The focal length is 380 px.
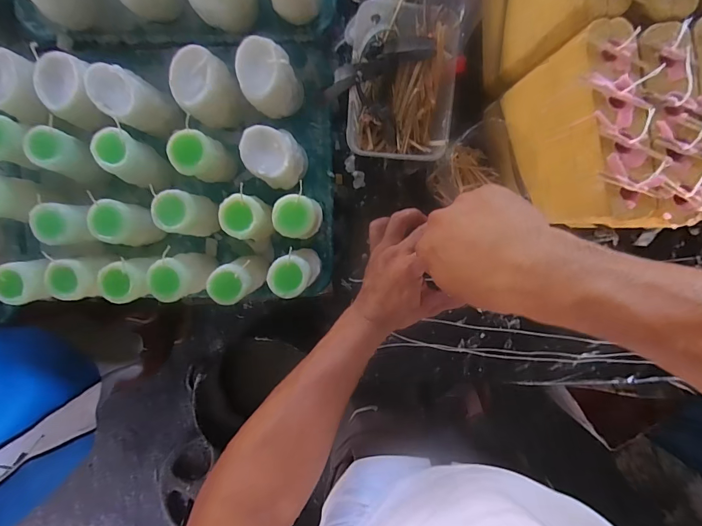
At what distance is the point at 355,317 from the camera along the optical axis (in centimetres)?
44.1

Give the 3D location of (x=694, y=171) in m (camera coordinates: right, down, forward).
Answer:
(0.283, -0.075, 0.315)

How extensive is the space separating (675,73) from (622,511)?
170.7 cm

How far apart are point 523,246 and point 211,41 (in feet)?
1.627

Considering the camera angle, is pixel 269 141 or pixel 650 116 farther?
pixel 269 141

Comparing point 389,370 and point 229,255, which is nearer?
point 229,255

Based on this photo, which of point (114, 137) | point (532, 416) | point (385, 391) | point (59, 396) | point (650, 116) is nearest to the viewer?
point (650, 116)

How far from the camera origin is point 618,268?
0.724ft

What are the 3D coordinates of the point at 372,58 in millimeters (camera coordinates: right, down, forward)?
(25, -234, 437)

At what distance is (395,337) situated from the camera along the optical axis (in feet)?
1.755

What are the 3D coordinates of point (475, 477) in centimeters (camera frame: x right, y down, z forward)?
(10.4, 18.0, 32.0)

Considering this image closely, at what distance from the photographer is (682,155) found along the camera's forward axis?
0.316 metres

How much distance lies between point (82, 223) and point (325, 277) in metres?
0.316

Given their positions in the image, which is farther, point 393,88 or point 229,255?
point 229,255

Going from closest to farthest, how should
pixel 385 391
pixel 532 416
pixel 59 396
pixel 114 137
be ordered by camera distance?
1. pixel 114 137
2. pixel 59 396
3. pixel 385 391
4. pixel 532 416

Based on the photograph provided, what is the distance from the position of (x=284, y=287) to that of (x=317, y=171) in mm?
189

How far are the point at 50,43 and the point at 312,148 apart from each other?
37.8 centimetres

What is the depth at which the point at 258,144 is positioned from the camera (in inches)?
17.66

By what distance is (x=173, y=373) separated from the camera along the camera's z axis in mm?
1388

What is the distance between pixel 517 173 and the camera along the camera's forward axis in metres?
0.452

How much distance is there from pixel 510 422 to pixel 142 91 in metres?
1.406

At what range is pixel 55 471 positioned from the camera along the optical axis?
1.715ft

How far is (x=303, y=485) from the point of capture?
1.191 ft
